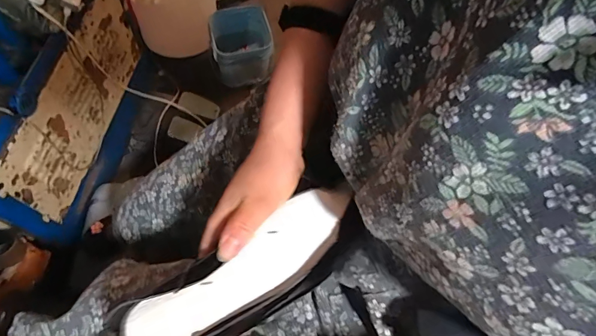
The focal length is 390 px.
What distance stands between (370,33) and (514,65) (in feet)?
0.34

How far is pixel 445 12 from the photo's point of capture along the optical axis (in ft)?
0.75

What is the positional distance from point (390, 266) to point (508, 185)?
16.7 cm

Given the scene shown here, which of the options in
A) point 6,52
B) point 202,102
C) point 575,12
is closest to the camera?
point 575,12

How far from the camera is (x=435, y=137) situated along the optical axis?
0.22 meters

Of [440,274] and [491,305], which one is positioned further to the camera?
[440,274]

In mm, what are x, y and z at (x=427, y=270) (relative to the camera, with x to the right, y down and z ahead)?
(84, 67, 277)

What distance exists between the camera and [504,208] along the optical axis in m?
0.20

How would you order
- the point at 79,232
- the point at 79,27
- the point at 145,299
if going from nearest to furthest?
the point at 145,299 → the point at 79,27 → the point at 79,232

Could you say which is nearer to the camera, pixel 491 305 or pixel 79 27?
pixel 491 305

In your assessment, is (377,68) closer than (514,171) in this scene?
No

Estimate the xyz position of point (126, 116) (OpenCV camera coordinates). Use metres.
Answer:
(-0.581, -0.174, 1.256)

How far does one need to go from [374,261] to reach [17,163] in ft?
2.43

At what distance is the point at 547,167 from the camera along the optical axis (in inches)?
7.27

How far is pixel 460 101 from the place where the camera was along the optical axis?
0.20 meters

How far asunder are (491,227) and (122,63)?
110.1cm

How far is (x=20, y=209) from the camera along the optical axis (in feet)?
2.57

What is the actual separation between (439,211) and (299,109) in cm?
17.9

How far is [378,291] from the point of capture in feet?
1.14

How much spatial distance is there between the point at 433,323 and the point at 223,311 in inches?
6.22

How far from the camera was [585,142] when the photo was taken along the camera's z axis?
0.17 metres

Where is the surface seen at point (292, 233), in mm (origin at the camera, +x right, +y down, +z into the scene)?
(-6, 56, 347)

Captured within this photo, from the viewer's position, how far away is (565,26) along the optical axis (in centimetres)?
16.2
